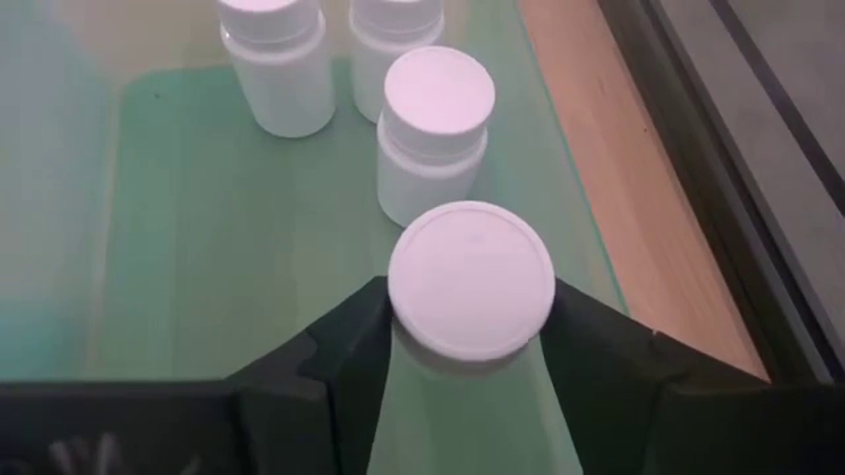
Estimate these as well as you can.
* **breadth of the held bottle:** 3.6 cm
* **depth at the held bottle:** 9.3 cm
